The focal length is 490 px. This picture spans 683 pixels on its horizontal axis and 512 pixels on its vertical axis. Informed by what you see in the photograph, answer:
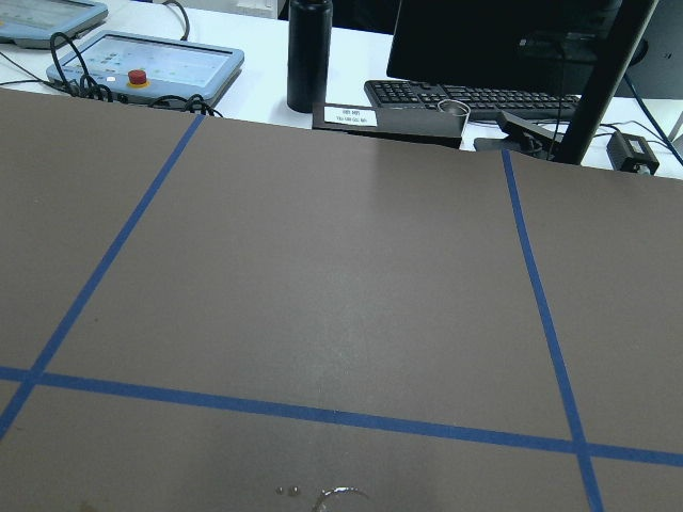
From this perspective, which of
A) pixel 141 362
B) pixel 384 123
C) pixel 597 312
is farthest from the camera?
pixel 384 123

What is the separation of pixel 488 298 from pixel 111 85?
708 mm

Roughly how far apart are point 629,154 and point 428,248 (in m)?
0.52

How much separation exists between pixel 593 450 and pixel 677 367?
129mm

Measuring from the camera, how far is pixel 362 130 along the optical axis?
721 mm

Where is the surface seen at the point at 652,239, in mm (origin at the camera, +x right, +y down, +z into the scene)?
(345, -16, 544)

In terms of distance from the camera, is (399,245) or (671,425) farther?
(399,245)

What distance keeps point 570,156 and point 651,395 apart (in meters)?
0.41

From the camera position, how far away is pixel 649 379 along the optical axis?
40.6 centimetres

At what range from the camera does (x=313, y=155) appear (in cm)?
59.9

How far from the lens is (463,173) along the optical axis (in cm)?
60.3

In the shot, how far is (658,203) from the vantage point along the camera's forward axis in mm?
597

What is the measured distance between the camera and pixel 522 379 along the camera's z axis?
39.3 cm

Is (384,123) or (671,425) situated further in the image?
(384,123)

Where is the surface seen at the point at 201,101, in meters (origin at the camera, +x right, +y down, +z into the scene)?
(-0.204, -0.221, 0.715)

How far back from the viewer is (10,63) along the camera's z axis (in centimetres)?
88.5

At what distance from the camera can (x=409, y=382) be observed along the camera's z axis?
38.1cm

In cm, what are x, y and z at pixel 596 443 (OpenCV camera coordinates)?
(18.6, 13.8, 35.9)

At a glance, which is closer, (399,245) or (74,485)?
(74,485)

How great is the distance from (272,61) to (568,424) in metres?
0.88

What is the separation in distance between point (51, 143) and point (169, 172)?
146 millimetres

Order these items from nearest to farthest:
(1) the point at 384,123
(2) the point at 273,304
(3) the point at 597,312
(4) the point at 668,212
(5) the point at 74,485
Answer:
(5) the point at 74,485, (2) the point at 273,304, (3) the point at 597,312, (4) the point at 668,212, (1) the point at 384,123

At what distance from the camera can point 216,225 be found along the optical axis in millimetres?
490
